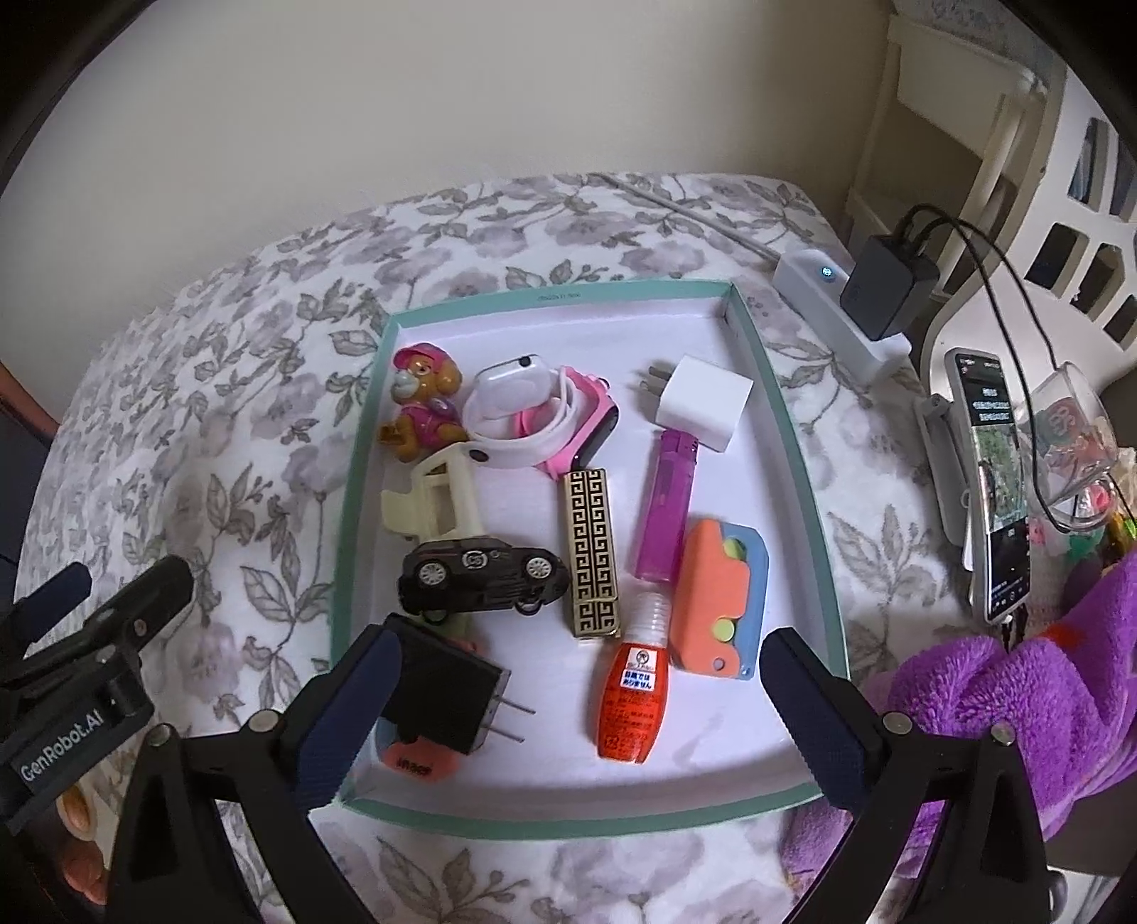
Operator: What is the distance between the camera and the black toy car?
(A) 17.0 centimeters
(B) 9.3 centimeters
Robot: (A)
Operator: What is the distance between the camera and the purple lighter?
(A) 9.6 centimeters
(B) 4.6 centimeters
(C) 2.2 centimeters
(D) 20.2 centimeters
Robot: (D)
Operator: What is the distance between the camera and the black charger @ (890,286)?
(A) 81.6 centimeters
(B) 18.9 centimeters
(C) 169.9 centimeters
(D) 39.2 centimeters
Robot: (B)
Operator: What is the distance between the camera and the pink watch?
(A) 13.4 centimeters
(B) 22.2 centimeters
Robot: (B)
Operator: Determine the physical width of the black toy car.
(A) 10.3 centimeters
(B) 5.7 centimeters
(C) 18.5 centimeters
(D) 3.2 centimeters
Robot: (D)
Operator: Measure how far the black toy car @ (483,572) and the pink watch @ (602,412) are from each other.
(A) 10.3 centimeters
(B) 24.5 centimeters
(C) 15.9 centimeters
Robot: (A)
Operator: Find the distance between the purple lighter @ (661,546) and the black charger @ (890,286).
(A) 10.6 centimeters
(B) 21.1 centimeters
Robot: (B)
